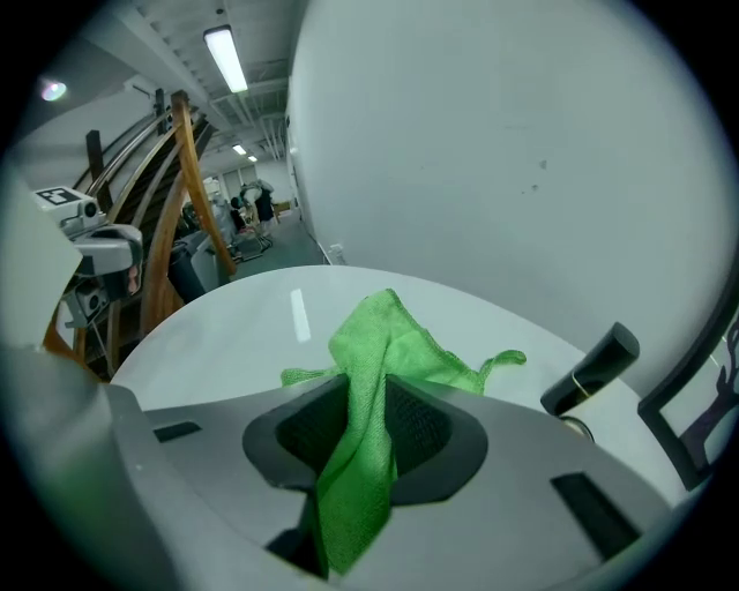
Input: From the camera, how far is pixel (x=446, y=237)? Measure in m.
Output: 0.281 m
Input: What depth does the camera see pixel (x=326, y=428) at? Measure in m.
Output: 0.078 m
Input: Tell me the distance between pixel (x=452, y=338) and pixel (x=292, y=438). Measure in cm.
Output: 13.3 cm
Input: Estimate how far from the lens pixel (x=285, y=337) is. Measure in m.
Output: 0.154 m
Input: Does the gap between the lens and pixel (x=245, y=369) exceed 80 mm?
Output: yep
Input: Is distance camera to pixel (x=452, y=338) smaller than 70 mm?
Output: nope
